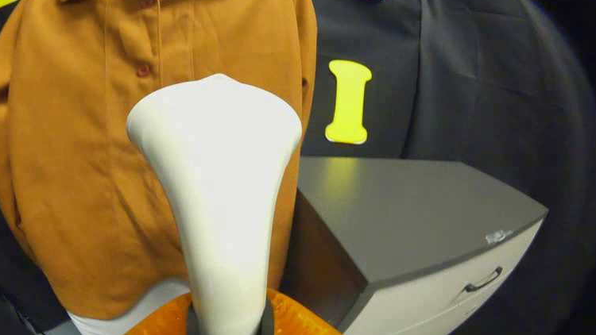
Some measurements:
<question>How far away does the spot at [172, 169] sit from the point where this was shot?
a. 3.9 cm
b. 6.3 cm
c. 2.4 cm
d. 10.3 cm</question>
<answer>d.</answer>
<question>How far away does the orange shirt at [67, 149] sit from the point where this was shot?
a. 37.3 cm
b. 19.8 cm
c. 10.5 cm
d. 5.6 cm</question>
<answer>b.</answer>
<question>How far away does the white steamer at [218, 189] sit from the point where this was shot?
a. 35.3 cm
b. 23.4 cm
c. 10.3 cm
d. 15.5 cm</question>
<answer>c.</answer>
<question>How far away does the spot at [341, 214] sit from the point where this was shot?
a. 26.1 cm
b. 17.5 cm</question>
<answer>a.</answer>
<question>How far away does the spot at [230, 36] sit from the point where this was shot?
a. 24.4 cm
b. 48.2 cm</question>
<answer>a.</answer>
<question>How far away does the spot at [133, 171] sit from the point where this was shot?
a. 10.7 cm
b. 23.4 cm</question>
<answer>b.</answer>
